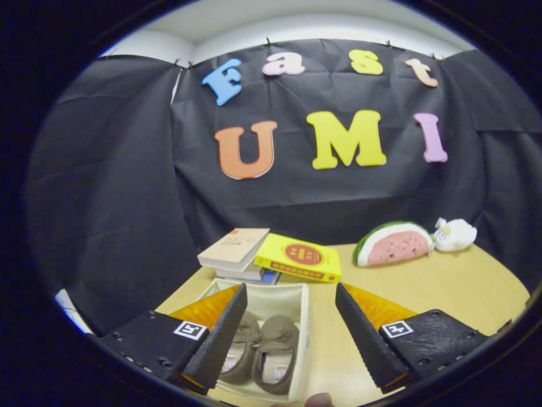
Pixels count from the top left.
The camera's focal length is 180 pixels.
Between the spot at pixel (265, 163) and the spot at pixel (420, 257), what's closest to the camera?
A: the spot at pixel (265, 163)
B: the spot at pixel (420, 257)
B
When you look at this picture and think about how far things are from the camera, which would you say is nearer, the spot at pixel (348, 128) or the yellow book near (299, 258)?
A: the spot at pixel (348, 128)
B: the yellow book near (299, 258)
B
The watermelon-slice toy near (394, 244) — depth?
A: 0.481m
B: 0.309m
A
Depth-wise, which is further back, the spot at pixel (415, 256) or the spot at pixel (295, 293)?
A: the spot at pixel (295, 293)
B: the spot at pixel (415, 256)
B
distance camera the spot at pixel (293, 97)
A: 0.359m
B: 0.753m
B
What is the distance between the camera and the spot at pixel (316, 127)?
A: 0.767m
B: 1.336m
A
